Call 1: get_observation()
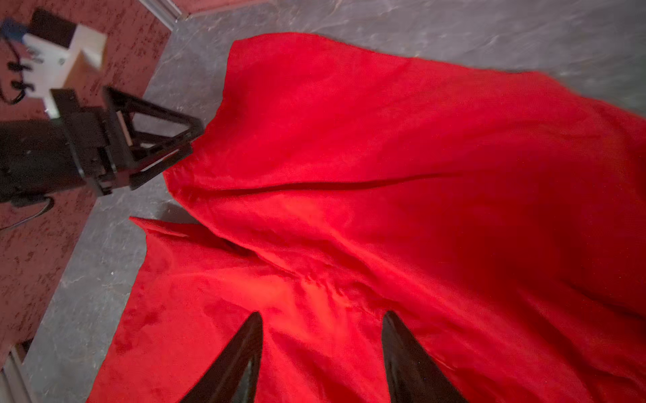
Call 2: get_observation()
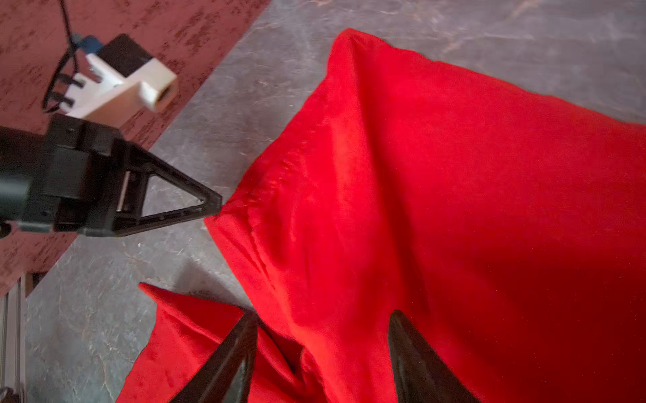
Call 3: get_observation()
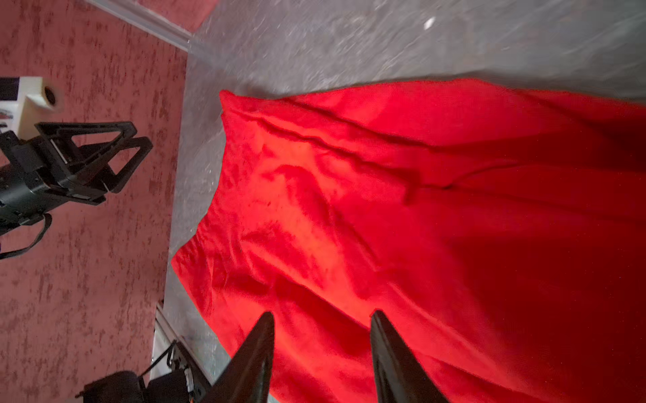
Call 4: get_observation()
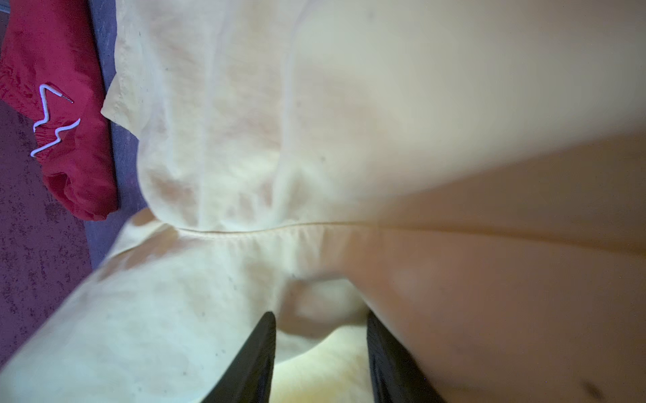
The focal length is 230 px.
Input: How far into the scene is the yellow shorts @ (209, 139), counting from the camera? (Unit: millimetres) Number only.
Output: 107
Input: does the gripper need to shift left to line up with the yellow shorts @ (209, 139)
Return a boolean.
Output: True
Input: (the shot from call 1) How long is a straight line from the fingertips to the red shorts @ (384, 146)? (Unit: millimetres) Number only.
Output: 175
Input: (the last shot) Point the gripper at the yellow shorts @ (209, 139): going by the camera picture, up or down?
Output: up
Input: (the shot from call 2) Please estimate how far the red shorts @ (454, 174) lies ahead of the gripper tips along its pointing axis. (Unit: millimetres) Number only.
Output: 107
